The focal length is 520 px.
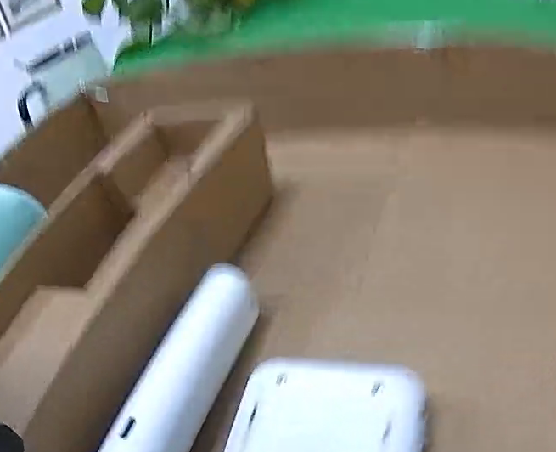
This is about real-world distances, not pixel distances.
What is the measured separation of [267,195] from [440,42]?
0.476 ft

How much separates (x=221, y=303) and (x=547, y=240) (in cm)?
15.9

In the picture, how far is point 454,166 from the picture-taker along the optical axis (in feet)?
0.989

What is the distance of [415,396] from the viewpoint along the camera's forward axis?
0.163 meters

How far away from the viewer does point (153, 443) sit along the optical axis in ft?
0.556

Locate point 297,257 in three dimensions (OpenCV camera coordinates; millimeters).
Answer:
(10, 16, 274)

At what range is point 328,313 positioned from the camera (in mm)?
235

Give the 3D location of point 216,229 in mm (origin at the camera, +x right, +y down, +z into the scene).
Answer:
(-32, 1, 274)

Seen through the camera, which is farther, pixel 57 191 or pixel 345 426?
pixel 57 191

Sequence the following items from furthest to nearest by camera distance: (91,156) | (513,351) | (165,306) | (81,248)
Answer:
(91,156) > (81,248) > (165,306) > (513,351)

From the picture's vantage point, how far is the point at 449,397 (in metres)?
0.182

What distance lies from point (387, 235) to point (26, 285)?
0.188 metres

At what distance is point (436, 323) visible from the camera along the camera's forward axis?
0.699 ft

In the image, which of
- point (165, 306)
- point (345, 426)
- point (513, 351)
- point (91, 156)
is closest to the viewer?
point (345, 426)

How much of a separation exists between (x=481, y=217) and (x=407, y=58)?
125 millimetres

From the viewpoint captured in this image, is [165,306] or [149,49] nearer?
[165,306]

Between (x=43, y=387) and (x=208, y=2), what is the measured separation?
82.7 centimetres

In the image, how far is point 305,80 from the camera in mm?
357

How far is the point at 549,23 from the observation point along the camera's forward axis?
0.546m

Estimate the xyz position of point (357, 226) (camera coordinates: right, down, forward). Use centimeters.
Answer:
(4.2, 0.0, 27.9)

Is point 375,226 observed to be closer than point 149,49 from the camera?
Yes

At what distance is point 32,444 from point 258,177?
19.5 cm

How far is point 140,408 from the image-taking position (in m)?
0.178
